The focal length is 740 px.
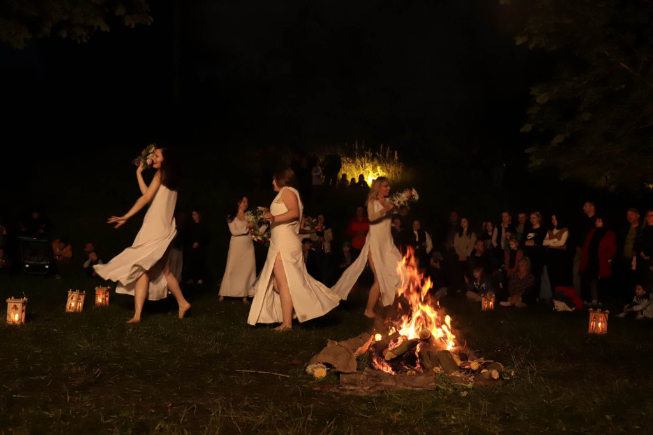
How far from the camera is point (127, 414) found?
5.88 m

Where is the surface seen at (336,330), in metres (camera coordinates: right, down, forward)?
(0.13, 1.55, 10.14)

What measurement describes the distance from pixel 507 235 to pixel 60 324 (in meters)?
8.96

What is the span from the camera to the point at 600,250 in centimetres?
1377

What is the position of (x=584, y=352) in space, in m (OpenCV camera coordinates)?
(3.13, 1.64, 9.02)

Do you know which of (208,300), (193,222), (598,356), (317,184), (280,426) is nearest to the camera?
(280,426)

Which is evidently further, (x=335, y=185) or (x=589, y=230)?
(x=335, y=185)

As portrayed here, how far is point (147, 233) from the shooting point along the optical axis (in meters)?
10.1

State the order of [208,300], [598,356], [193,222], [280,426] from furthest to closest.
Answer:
[193,222] > [208,300] > [598,356] > [280,426]

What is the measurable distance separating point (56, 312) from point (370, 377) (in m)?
5.88

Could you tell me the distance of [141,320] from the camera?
404 inches

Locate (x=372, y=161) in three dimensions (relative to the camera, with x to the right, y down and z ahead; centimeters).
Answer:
(162, -198, 2631)

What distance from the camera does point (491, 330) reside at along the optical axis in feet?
34.7

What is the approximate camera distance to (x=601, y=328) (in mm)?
10414

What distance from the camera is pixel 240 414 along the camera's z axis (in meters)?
5.95

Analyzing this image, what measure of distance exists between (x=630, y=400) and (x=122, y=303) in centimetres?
815

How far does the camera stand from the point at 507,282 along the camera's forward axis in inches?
573

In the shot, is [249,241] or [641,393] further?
[249,241]

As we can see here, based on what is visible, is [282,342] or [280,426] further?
[282,342]

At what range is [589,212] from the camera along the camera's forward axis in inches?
551

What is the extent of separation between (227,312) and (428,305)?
13.6 feet

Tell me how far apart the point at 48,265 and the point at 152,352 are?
9.40 meters

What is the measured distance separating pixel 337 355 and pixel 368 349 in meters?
0.67
